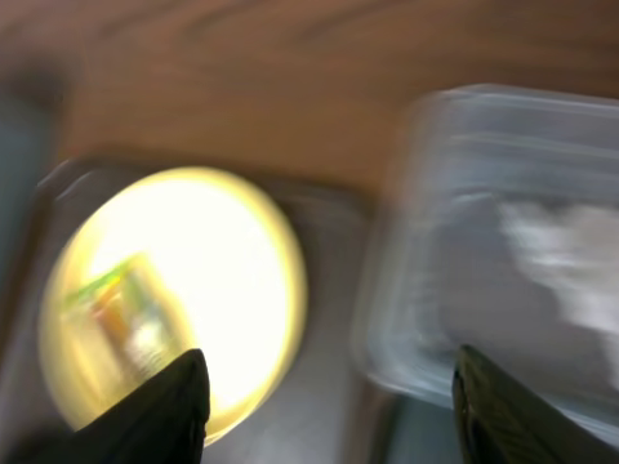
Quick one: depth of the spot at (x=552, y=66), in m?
0.282 meters
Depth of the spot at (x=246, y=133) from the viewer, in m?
0.326 meters
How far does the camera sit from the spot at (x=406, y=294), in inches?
10.3 inches
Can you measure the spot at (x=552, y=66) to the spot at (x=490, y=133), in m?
0.066 meters
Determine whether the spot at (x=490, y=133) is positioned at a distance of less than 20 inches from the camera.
Yes
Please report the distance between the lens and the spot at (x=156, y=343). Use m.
0.298 meters
